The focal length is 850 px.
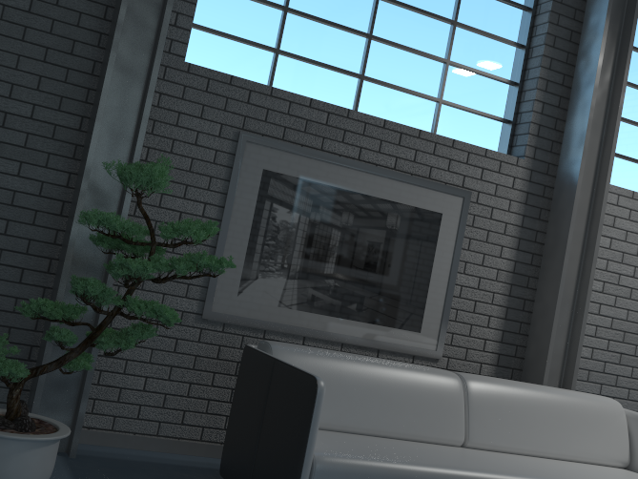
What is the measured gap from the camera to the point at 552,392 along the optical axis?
14.8 ft

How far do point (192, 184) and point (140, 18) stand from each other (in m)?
0.88

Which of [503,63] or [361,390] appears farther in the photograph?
[503,63]

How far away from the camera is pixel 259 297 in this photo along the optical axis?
4548 mm

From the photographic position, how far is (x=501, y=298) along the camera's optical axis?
520 centimetres

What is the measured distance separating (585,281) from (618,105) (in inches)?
42.6

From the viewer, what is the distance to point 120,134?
158 inches

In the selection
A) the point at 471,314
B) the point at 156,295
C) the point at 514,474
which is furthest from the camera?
the point at 471,314

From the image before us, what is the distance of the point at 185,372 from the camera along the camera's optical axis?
174 inches

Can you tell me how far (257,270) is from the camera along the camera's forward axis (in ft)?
14.9

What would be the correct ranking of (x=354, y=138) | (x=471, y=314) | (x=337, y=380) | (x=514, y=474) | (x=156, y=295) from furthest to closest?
(x=471, y=314), (x=354, y=138), (x=156, y=295), (x=337, y=380), (x=514, y=474)

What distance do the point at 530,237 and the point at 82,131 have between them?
278cm

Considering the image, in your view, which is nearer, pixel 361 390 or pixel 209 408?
pixel 361 390

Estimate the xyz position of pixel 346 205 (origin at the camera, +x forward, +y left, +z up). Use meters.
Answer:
(4.74, -0.15, 0.19)

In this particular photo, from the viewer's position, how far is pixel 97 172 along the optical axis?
3984 mm

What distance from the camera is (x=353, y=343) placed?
478cm

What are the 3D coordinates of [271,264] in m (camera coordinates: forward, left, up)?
(4.57, 0.26, -0.14)

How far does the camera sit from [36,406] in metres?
3.83

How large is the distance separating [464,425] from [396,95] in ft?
6.56

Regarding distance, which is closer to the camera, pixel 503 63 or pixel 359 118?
pixel 359 118

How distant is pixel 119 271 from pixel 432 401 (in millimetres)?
1812

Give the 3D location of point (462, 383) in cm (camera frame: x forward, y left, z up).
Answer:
(428, -71, -72)

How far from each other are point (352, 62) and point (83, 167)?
1.81 metres
